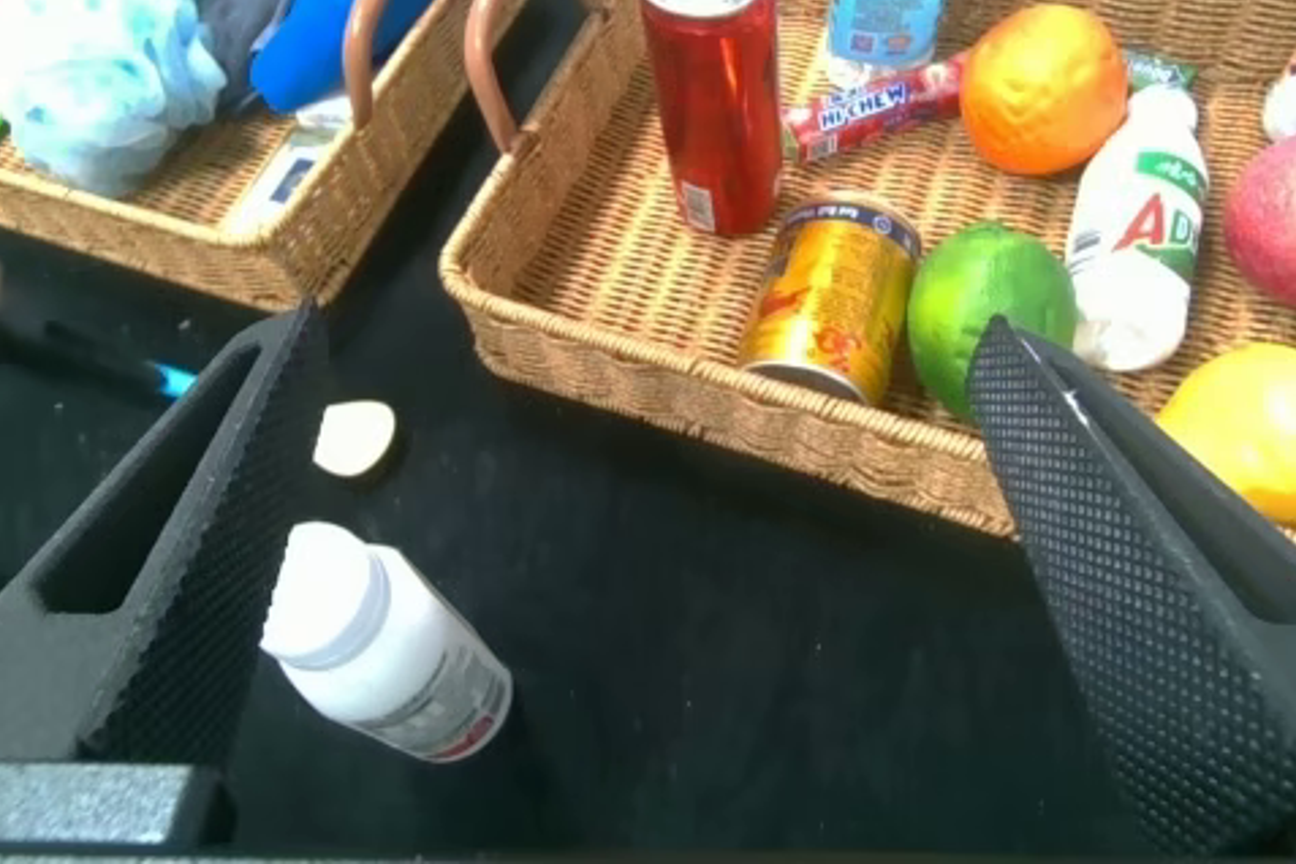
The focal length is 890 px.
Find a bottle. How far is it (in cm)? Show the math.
Location: (384, 648)
Edges: (317, 709), (436, 590)
Span in pixels = √((436 - 317)² + (709 - 590)²) = 168 px
Physical span ≈ 5.0 cm
Distance = focal length × physical span / span in pixels = 890 × 5.0 / 168 = 26.5 cm
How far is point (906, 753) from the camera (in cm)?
33.6
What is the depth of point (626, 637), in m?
0.38
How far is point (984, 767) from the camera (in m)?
0.33
